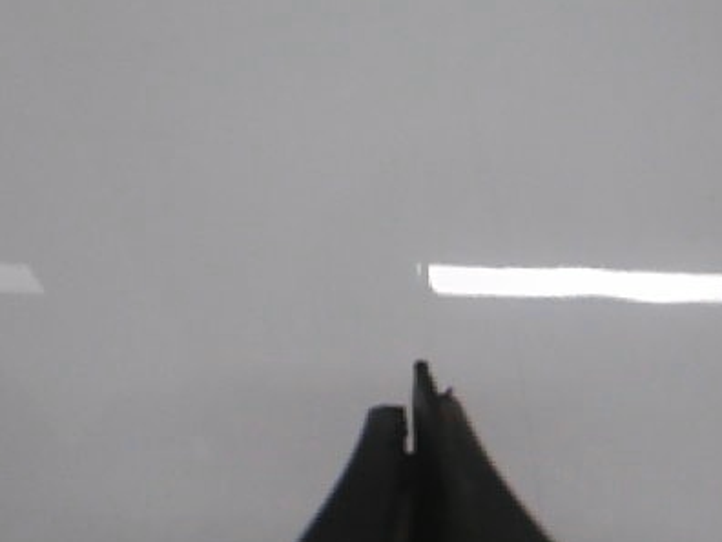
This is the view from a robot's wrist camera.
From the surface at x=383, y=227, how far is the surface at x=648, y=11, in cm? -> about 13.3 cm
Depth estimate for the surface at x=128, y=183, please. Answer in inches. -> about 14.3 in
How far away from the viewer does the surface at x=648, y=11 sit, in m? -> about 0.341 m
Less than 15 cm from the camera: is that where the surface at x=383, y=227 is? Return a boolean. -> false
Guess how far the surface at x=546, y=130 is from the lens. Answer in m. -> about 0.343 m
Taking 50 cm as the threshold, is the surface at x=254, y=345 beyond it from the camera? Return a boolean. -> false
